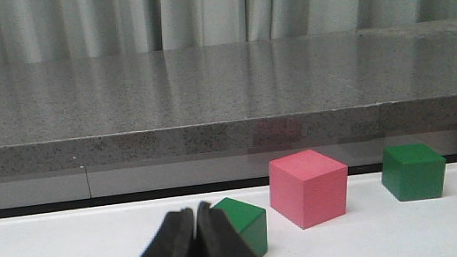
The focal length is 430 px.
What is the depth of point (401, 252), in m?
0.42
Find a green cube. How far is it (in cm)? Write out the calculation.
Pixel: (413, 168)
Edges: (413, 144), (413, 199)
Span in the image = 199 - 144 = 55 px
Physical span ~ 6.5 cm
Depth = focal length * physical span / span in the image = 430 * 6.5 / 55 = 50.8 cm
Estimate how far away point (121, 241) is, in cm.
48.0
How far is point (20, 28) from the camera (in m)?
1.09
